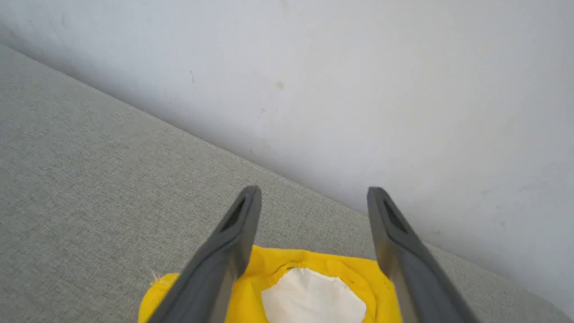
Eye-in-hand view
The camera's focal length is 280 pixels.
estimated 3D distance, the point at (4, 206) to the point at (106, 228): 8.1 cm.
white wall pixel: (405, 70)
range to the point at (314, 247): 25.9 cm.
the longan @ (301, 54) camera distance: No longan in this image.
